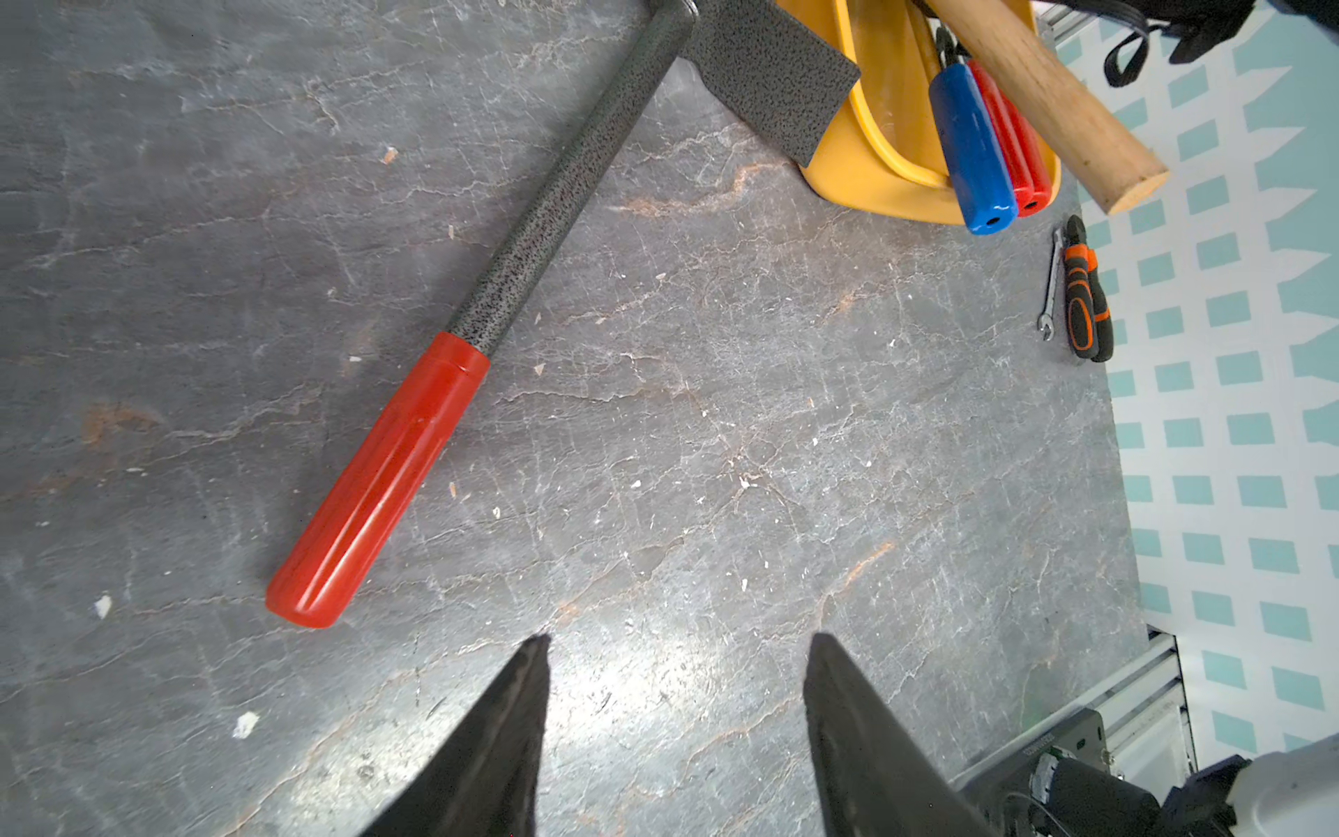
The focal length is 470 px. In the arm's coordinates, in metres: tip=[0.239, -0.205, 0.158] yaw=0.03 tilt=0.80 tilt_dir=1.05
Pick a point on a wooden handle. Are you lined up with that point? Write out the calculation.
Wooden handle: pixel (1118, 169)
Going straight down, the gripper lands at: (529, 575)
Gap right in the picture ≈ 0.209 m
Gap up in the picture ≈ 0.164 m
Picture right, in the arm's axes = (cos(yaw), sin(yaw)) = (cos(0.03), sin(0.03)) = (1.000, 0.030)
Picture up, in the arm's axes = (-sin(yaw), cos(yaw)) = (-0.030, 1.000)
Move = gap right · picture right + gap up · picture up = 0.209 · (1.000, 0.030) + 0.164 · (-0.030, 1.000) = (0.204, 0.170) m
Goal = tip + move = (0.239, -0.205) + (0.204, 0.170) = (0.443, -0.035) m
Distance to move = √(0.204² + 0.170²) = 0.266 m
Lined up (within 0.02 m)? 0.266 ≥ 0.02, so no
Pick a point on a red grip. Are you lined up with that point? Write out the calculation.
Red grip: pixel (318, 579)
Going straight down, the gripper lands at: (529, 575)
Gap right in the picture ≈ -0.079 m
Gap up in the picture ≈ 0.006 m
Picture right, in the arm's axes = (cos(yaw), sin(yaw)) = (cos(0.03), sin(0.03)) = (1.000, 0.030)
Picture up, in the arm's axes = (-sin(yaw), cos(yaw)) = (-0.030, 1.000)
Move = gap right · picture right + gap up · picture up = -0.079 · (1.000, 0.030) + 0.006 · (-0.030, 1.000) = (-0.079, 0.004) m
Goal = tip + move = (0.239, -0.205) + (-0.079, 0.004) = (0.160, -0.201) m
Distance to move = √((-0.079)² + 0.004²) = 0.079 m
Lined up (within 0.02 m)? 0.079 ≥ 0.02, so no
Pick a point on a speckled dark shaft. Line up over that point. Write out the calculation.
Speckled dark shaft: pixel (523, 257)
Going straight down, the gripper lands at: (529, 575)
Gap right in the picture ≈ -0.016 m
Gap up in the picture ≈ 0.135 m
Picture right, in the arm's axes = (cos(yaw), sin(yaw)) = (cos(0.03), sin(0.03)) = (1.000, 0.030)
Picture up, in the arm's axes = (-sin(yaw), cos(yaw)) = (-0.030, 1.000)
Move = gap right · picture right + gap up · picture up = -0.016 · (1.000, 0.030) + 0.135 · (-0.030, 1.000) = (-0.020, 0.135) m
Goal = tip + move = (0.239, -0.205) + (-0.020, 0.135) = (0.219, -0.070) m
Distance to move = √((-0.020)² + 0.135²) = 0.136 m
Already lined up (within 0.02 m)? 0.136 ≥ 0.02, so no
